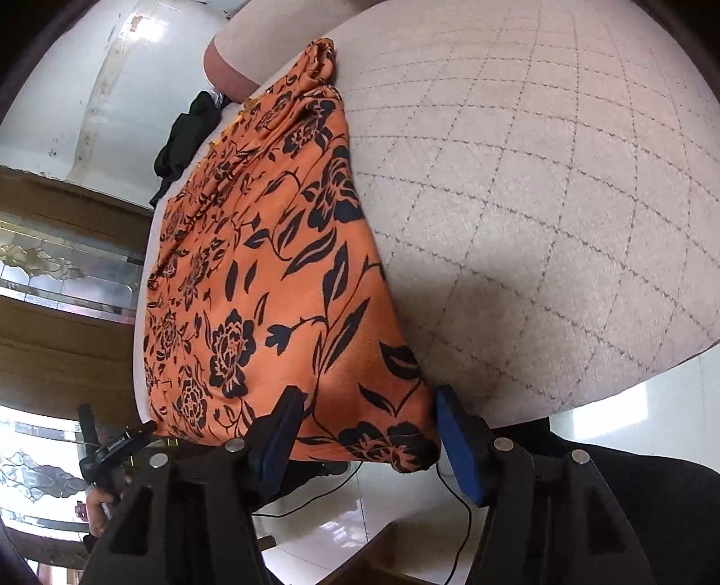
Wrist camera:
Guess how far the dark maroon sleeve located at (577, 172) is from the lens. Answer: not in frame
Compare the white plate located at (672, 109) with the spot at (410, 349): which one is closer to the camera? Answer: no white plate in view
